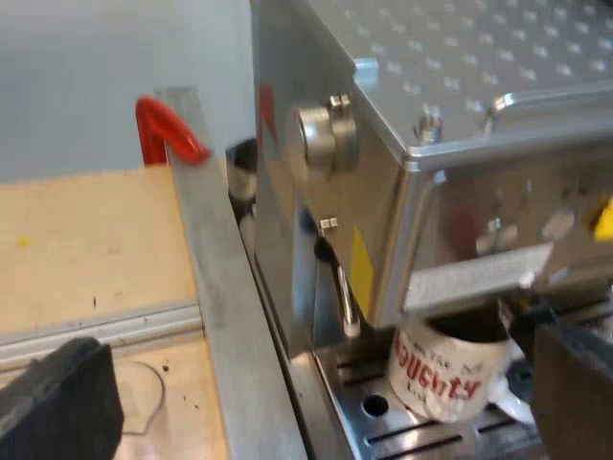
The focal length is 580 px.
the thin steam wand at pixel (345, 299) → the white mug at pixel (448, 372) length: 8.6 centimetres
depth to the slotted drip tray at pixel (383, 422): 41.4 centimetres
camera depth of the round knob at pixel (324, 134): 26.4 centimetres
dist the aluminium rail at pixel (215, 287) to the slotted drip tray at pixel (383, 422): 18.3 centimetres
